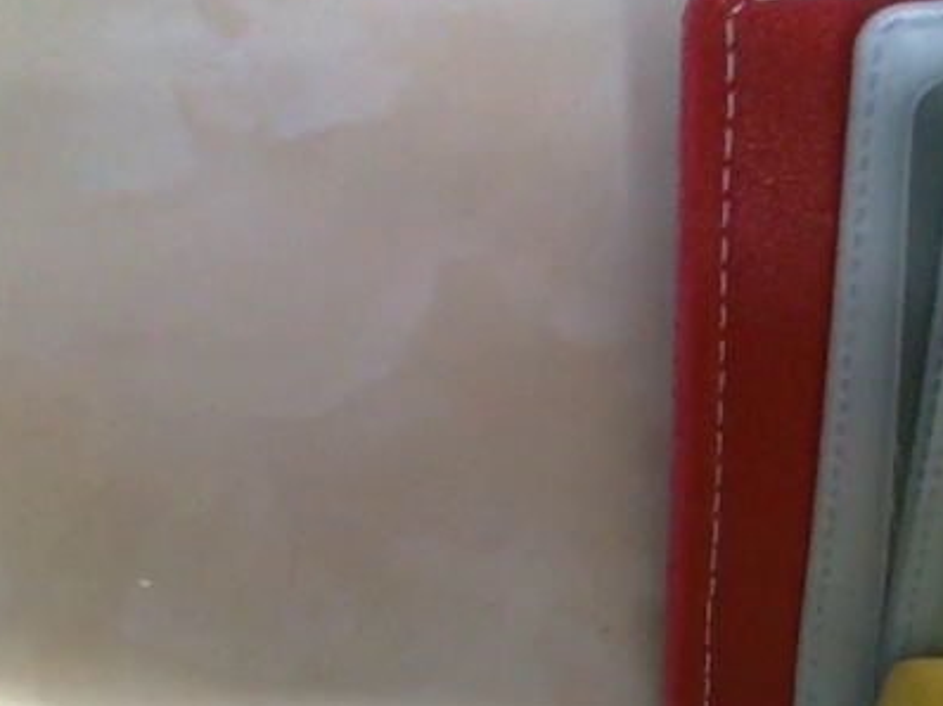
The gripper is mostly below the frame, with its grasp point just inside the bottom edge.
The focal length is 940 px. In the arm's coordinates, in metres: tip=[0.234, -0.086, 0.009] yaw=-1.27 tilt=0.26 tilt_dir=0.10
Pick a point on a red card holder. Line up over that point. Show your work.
Red card holder: pixel (773, 22)
Where the gripper would land: (430, 682)
Offset right in the picture ≈ 0.026 m
Offset up in the picture ≈ 0.063 m
Picture right, in the arm's axes = (cos(yaw), sin(yaw)) = (cos(-1.27), sin(-1.27)) = (0.296, -0.955)
Picture up, in the arm's axes = (-sin(yaw), cos(yaw)) = (0.955, 0.296)
Move = offset right × picture right + offset up × picture up = 0.026 × (0.296, -0.955) + 0.063 × (0.955, 0.296) = (0.068, -0.006) m
New position = tip + move = (0.234, -0.086) + (0.068, -0.006) = (0.302, -0.092) m
Length of the move = √(0.068² + (-0.006)²) = 0.068 m
Lined up to begin with (within 0.02 m)? 0.068 ≥ 0.02, so no
